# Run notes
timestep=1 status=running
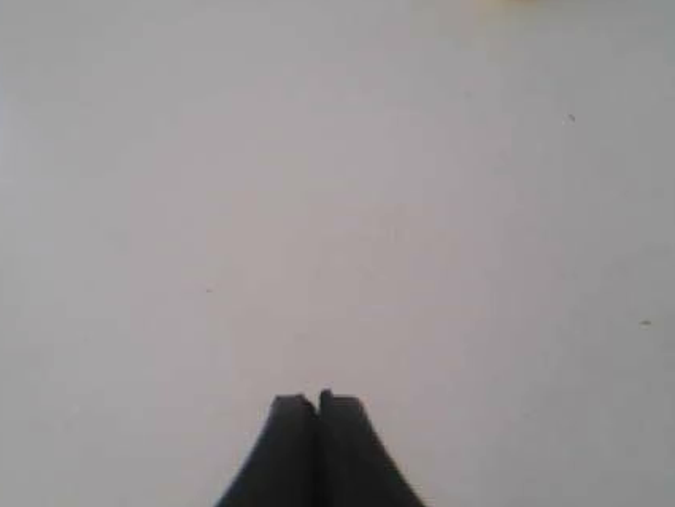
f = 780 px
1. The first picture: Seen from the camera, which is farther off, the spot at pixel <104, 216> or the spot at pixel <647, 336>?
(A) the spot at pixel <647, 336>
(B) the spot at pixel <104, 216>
B
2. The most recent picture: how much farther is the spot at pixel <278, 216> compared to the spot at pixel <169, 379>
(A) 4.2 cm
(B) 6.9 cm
B
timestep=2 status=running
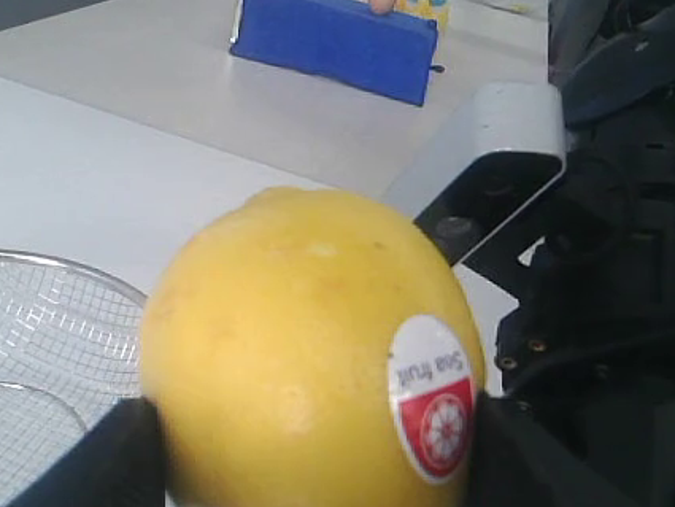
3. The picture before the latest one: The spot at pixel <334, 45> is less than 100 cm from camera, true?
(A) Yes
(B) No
A
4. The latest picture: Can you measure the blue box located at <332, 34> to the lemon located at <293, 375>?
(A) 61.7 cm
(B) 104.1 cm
B
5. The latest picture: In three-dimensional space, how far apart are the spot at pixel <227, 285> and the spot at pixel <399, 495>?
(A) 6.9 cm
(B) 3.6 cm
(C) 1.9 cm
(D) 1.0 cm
B
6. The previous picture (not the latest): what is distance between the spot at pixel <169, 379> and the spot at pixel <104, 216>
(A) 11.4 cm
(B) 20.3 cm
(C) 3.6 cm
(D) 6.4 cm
A
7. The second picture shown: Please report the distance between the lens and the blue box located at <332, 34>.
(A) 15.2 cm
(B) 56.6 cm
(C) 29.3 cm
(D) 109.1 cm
D
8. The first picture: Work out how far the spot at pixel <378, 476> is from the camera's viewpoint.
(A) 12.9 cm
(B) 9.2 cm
B
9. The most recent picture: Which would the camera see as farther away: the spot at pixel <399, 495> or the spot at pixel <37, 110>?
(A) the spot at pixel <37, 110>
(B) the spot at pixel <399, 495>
A
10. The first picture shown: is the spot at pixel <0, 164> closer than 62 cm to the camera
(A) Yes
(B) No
A
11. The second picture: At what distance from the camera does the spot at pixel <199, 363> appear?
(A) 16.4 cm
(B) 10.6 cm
B
